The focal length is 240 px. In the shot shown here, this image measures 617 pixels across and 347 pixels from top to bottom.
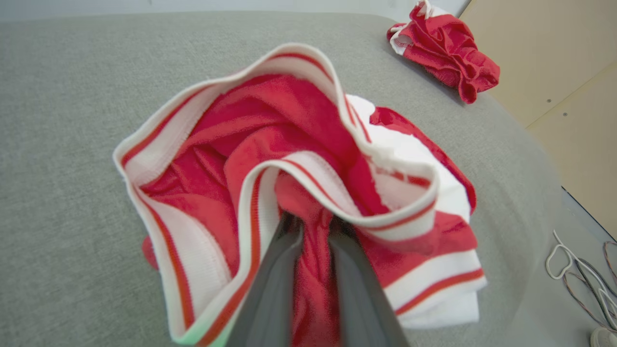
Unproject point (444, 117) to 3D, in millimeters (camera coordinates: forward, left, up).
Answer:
(306, -179, 62)

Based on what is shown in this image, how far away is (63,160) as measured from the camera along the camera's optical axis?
0.449 ft

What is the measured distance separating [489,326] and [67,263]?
0.265 m

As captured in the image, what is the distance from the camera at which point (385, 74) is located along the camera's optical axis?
32.8 cm

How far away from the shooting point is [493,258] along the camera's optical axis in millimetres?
201

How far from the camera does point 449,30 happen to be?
345mm

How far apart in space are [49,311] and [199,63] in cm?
21.1

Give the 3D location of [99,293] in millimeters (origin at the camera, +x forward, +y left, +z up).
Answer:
(107, 97, -60)

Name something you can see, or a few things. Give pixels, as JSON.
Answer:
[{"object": "striped band", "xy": [309, 168]}]

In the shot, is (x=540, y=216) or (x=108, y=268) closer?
(x=108, y=268)

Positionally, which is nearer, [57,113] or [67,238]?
[67,238]

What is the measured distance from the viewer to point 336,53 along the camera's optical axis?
32.9 cm

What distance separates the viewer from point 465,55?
0.358 meters

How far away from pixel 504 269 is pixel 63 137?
0.350 meters

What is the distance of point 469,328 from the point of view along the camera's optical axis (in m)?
0.160

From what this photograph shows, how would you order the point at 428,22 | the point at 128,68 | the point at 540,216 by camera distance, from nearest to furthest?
the point at 128,68, the point at 540,216, the point at 428,22

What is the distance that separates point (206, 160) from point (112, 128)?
9.3cm

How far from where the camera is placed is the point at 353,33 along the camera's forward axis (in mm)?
397
